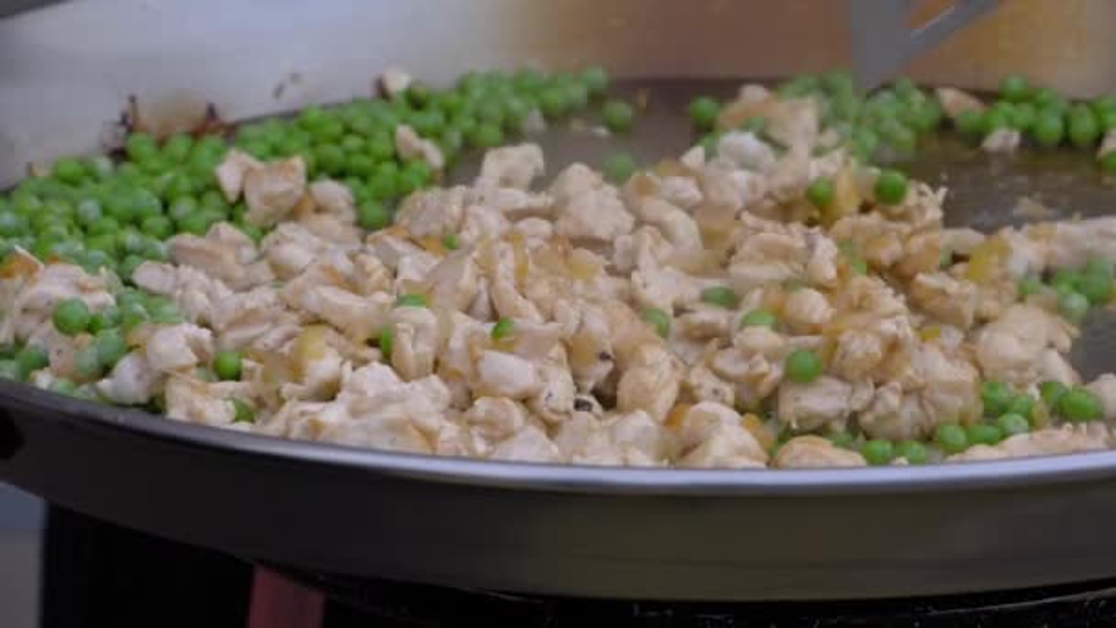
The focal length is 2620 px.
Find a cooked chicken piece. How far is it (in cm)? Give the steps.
Location: (1019, 342)
Edges: (981, 364), (1061, 320)
Span in the image = sqrt((1061 - 981)^2 + (364 - 320)^2) = 91 px
Physical span: about 2.2 cm
Depth = focal length * physical span / span in the image = 2620 * 2.2 / 91 = 63.3 cm
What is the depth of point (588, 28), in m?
0.791
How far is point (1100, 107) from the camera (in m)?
0.761
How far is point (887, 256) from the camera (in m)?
0.662
